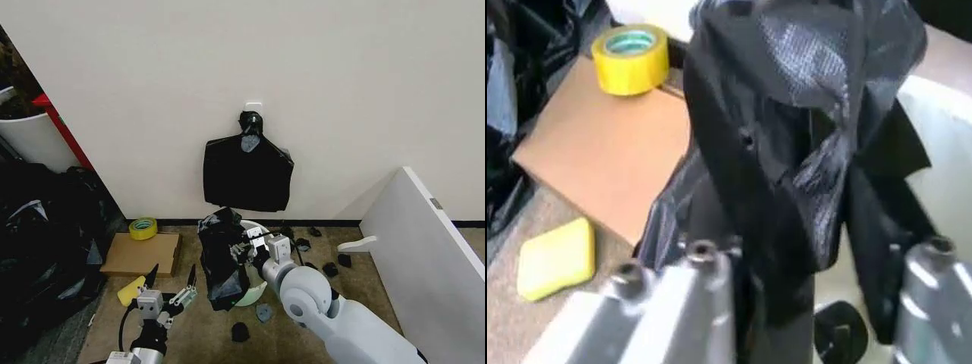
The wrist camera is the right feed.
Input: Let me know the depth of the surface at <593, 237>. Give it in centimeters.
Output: 59.1
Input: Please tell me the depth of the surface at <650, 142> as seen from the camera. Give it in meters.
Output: 0.578
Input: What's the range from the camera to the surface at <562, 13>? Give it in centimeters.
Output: 78.4
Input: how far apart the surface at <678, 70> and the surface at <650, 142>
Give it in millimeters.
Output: 139
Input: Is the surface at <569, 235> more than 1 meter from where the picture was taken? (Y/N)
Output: N
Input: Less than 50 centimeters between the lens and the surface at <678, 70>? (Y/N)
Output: N
